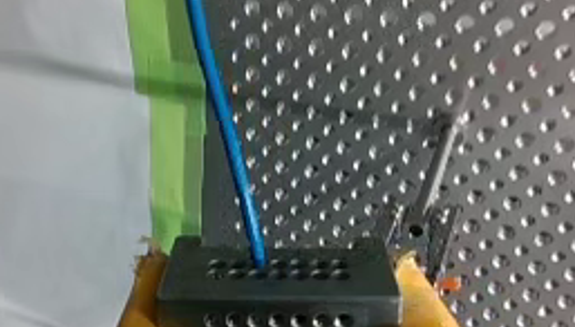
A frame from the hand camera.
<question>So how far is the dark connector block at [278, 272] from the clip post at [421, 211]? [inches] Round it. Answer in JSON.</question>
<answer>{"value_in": 7}</answer>
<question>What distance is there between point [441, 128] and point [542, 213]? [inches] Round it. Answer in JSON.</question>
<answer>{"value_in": 3}</answer>
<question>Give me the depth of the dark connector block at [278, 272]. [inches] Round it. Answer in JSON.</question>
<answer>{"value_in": 5}</answer>
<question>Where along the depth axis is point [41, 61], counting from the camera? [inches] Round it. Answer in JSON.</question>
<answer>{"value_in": 18}</answer>
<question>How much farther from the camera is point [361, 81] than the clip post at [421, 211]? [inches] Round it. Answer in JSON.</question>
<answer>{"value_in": 4}</answer>
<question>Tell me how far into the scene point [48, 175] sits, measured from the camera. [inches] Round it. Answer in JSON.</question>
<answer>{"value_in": 20}</answer>
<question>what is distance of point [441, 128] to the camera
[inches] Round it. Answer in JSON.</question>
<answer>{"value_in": 15}</answer>
